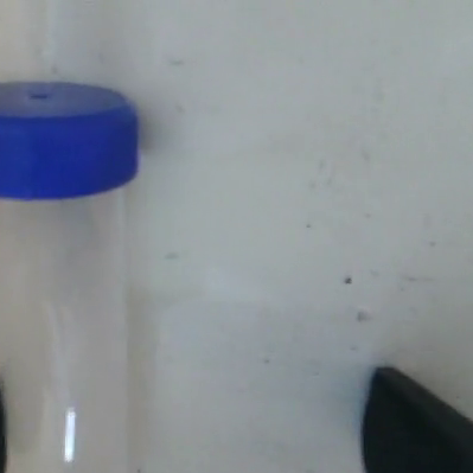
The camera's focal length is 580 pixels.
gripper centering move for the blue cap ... 2 centimeters left, 6 centimeters up
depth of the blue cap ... 9 centimeters
